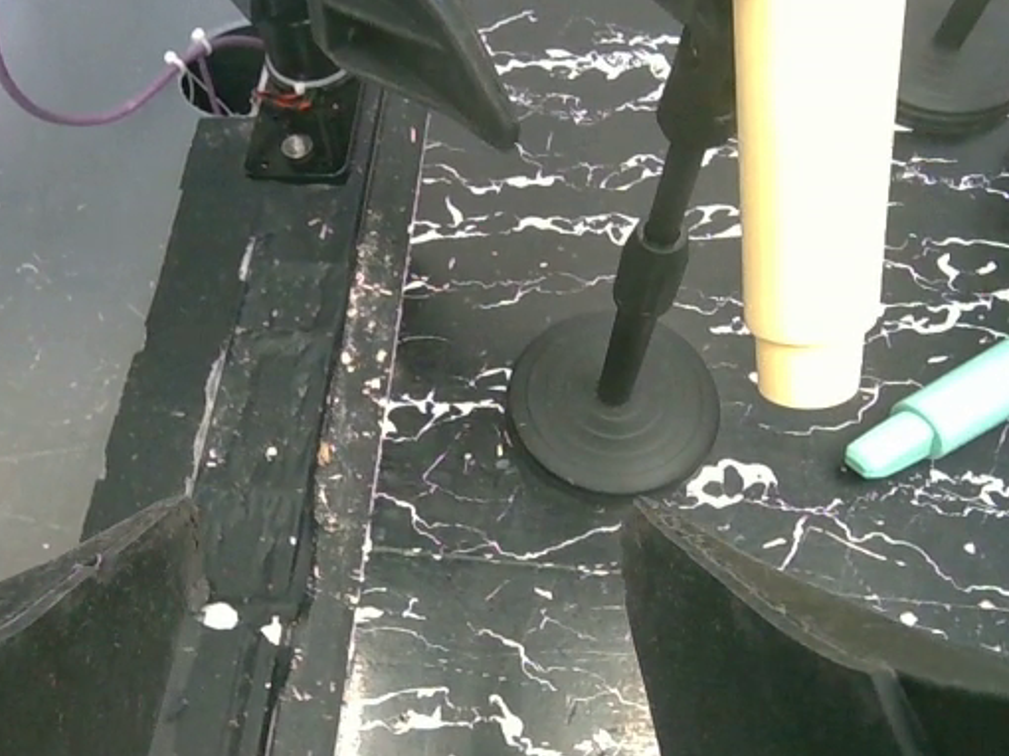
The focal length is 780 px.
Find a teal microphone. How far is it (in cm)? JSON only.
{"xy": [998, 382], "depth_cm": 36.6}
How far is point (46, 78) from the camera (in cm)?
57.6
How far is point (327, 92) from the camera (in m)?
0.524
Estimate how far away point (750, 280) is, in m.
0.194
